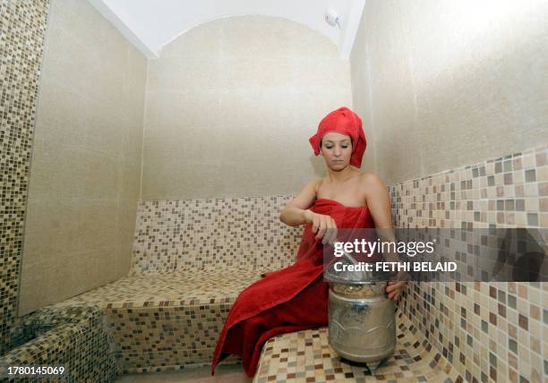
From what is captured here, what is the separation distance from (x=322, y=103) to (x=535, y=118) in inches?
71.0

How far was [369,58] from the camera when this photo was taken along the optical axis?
1.60 metres

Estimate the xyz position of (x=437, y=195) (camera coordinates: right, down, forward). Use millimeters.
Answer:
(521, 13, 816)

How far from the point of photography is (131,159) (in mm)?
2062

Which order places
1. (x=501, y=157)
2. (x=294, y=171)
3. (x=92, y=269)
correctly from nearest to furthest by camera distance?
(x=501, y=157), (x=92, y=269), (x=294, y=171)

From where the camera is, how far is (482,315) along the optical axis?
1.97ft

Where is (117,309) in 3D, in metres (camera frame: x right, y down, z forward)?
(-0.80, 0.60, 1.31)

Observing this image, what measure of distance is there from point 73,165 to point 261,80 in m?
1.53

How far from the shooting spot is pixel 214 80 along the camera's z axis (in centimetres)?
223

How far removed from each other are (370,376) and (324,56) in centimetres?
229

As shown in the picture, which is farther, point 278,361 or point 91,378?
point 91,378

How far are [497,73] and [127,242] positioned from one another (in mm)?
2264

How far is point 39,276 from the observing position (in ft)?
4.22

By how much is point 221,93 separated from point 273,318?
6.08ft

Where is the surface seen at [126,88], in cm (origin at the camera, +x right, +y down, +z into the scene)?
(-116, -82, 202)

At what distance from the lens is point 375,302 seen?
68cm

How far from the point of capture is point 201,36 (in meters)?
2.29

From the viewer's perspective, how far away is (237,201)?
82.9 inches

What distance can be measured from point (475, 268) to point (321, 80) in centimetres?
196

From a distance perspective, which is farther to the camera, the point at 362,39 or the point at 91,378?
the point at 362,39

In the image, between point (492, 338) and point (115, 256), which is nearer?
point (492, 338)

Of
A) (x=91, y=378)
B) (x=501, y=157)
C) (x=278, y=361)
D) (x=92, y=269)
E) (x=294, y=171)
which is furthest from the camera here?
(x=294, y=171)

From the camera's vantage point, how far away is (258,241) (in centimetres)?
203
